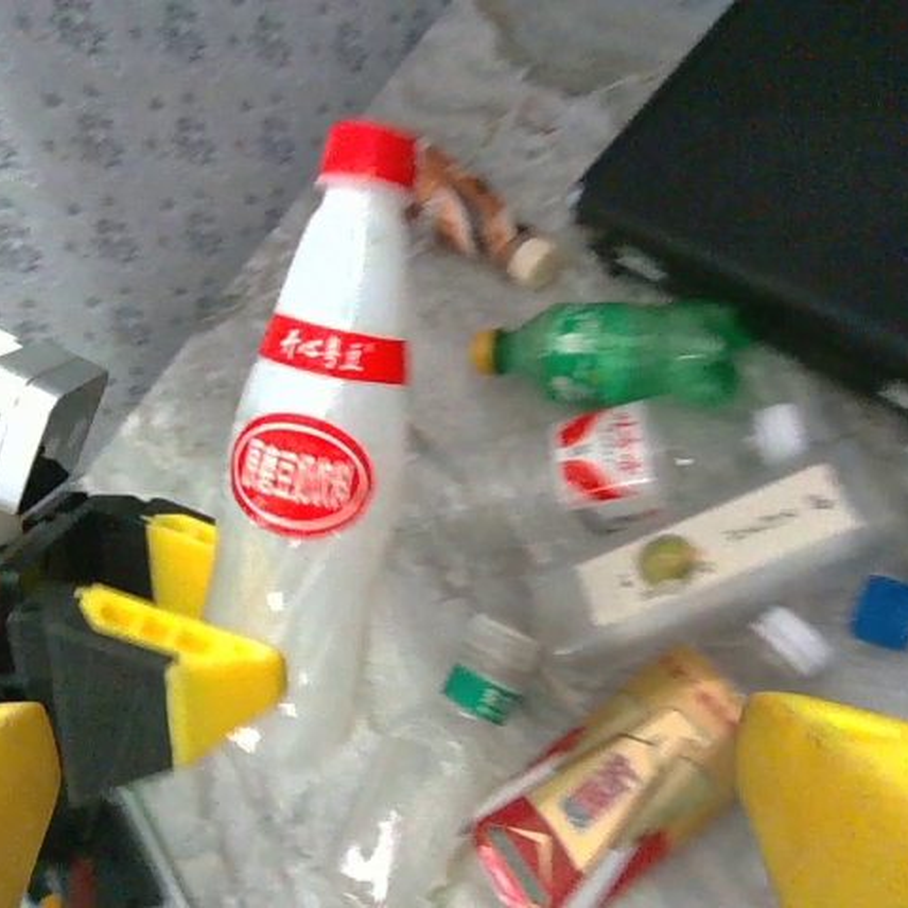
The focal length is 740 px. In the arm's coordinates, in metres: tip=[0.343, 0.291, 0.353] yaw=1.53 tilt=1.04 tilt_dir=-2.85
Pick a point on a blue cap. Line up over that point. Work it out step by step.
Blue cap: pixel (888, 604)
Where the gripper would land: (740, 825)
Offset right in the picture ≈ 0.084 m
Offset up in the picture ≈ 0.080 m
Picture right, in the arm's axes = (cos(yaw), sin(yaw)) = (cos(1.53), sin(1.53)) = (0.041, 0.999)
Picture up, in the arm's axes = (-sin(yaw), cos(yaw)) = (-0.999, 0.041)
Move = offset right × picture right + offset up × picture up = 0.084 × (0.041, 0.999) + 0.080 × (-0.999, 0.041) = (-0.076, 0.087) m
New position = tip + move = (0.343, 0.291) + (-0.076, 0.087) = (0.267, 0.378) m
Length of the move = √((-0.076)² + 0.087²) = 0.116 m
Already lined up (within 0.02 m)? 0.116 ≥ 0.02, so no
